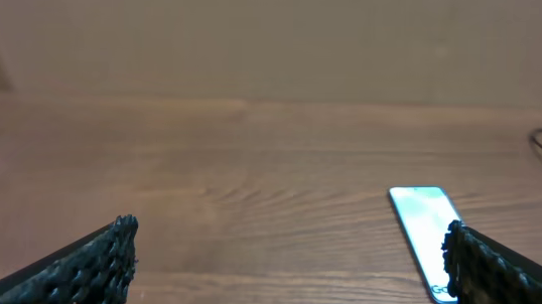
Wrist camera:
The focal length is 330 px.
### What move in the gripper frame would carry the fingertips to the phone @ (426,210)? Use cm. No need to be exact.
It's 16 cm right, 20 cm down and 25 cm forward in the gripper's frame.

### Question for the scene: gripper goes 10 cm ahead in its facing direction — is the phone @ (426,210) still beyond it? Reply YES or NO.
YES

